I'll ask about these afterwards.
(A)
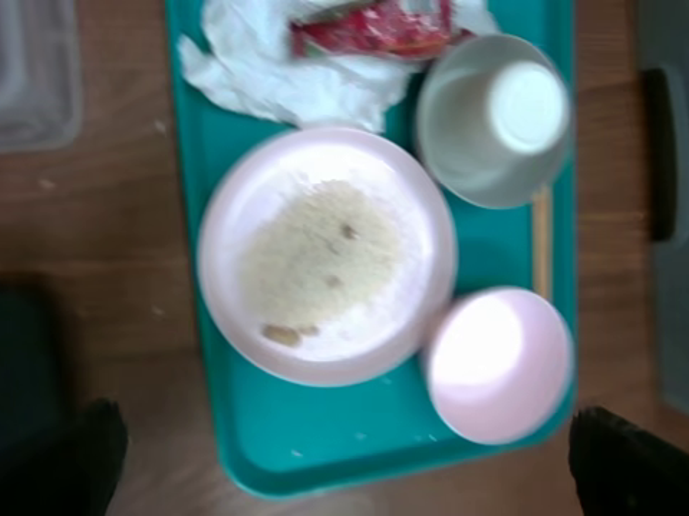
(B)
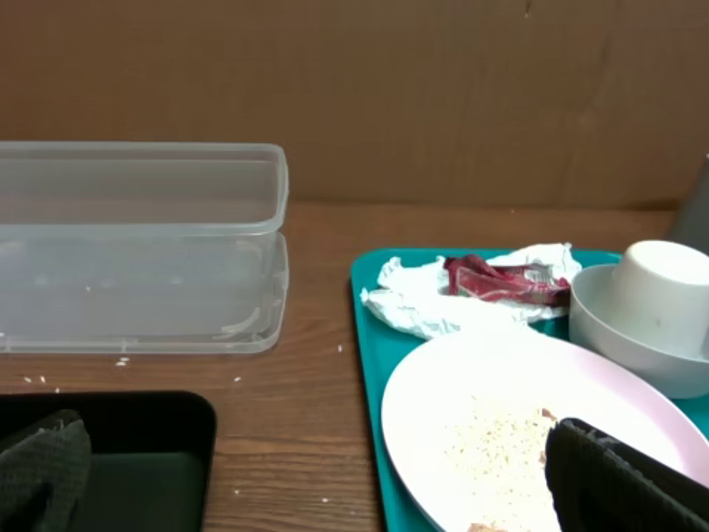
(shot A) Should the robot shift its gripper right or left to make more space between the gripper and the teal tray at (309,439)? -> Right
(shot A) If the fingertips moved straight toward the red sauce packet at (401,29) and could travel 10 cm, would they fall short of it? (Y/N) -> Y
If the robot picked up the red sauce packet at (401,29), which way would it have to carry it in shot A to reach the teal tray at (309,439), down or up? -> Down
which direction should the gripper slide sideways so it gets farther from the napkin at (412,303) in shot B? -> Left
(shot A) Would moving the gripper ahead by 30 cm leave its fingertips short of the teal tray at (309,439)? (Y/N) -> N
